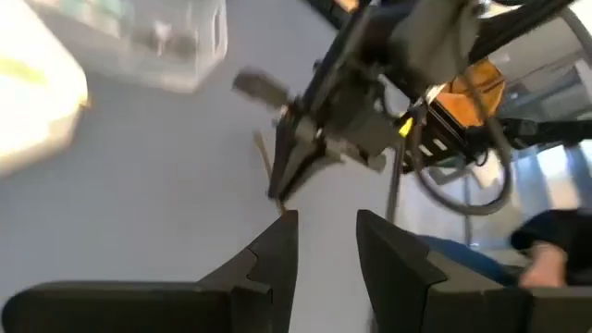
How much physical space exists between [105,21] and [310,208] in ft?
1.167

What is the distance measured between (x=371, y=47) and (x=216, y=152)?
228mm

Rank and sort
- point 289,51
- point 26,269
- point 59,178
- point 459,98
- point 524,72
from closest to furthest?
point 26,269, point 59,178, point 289,51, point 459,98, point 524,72

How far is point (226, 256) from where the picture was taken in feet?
1.134

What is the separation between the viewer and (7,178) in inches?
10.24

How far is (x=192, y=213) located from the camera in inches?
13.43

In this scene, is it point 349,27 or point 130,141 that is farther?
point 130,141

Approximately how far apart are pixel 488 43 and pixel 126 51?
2.084 feet

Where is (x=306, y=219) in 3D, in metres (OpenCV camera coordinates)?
(0.012, 0.072, 0.431)

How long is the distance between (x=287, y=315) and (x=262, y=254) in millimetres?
22

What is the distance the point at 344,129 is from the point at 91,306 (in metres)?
0.234

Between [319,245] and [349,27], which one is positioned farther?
[319,245]

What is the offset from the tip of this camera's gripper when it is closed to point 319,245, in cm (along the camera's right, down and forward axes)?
(2.0, 8.9, 31.8)

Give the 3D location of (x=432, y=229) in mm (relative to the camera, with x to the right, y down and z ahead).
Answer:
(863, 387, 1920)

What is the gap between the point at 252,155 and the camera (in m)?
0.416

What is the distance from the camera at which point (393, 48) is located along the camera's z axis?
228 millimetres

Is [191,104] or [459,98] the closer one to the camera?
[191,104]

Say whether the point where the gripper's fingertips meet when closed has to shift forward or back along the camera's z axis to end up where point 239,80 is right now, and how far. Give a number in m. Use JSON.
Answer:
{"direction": "forward", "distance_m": 0.135}

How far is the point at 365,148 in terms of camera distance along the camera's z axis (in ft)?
0.872

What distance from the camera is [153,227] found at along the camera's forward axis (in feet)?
1.026

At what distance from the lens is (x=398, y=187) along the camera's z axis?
0.589 meters

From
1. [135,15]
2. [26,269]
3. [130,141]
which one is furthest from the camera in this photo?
[135,15]

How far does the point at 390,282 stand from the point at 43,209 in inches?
12.46

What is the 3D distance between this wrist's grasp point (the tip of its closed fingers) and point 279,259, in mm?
44

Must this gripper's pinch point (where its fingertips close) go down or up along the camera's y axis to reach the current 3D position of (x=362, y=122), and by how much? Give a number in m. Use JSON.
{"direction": "up", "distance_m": 0.058}

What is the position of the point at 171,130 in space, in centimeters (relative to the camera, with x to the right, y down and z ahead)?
(-15.3, -4.7, 36.1)

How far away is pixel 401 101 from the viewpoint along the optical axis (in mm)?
704
